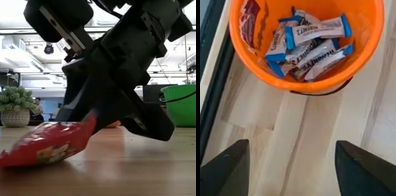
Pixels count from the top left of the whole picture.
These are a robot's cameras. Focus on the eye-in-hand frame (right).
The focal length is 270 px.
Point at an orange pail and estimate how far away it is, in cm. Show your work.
Pixel: (376, 2)
Edges: (228, 24), (383, 24)
Span in pixels = 383 − 228 = 155 px
True span ≈ 16.9 cm
Distance from the camera = focal length × true span / span in pixels = 270 × 16.9 / 155 = 29.4 cm
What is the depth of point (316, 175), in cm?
41.0
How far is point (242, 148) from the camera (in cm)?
9.7
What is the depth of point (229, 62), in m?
0.436
